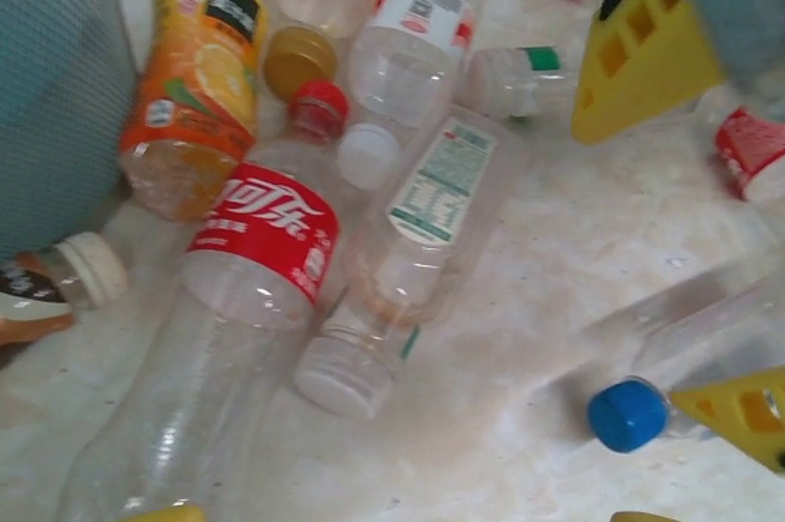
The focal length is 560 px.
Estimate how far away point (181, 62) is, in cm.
25.8
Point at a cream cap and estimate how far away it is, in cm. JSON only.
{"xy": [98, 267], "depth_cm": 24.3}
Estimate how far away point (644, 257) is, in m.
0.34
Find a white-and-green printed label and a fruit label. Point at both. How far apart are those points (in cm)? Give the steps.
White-and-green printed label: pixel (441, 182), depth ≈ 25.7 cm
Fruit label: pixel (194, 90), depth ≈ 25.1 cm
Gap in the image plane ≈ 12.0 cm
Depth gap = 25.7 - 25.1 = 0.6 cm
Total distance = sqrt(gap in the image plane^2 + depth gap^2) = sqrt(12.0^2 + 0.6^2) = 12.0 cm
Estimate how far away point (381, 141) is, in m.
0.28
